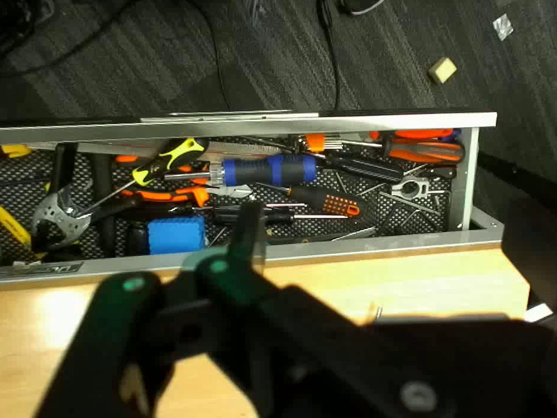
If a horizontal line sweeps down the photo from its top edge, which would it touch first, the yellow block seen at (442, 70) or the red-and-grey handle seen at (426, 151)? The yellow block
Turning the picture a quarter turn counterclockwise, is the yellow block seen at (442, 70) then below or above the blue block seen at (177, 235)? Above
To make the blue-and-black handle seen at (270, 169)'s bounding box enclose the red-and-grey handle seen at (426, 151) as well, do you extend it on the left or right side? Right
After rotating the image a quarter turn to the left, would the blue block seen at (177, 235) sit above or below the red-and-grey handle seen at (426, 151)? Below
Poking the yellow block seen at (442, 70) so it drifts away from the blue-and-black handle seen at (270, 169): left or right side, as the camera sees it? Left
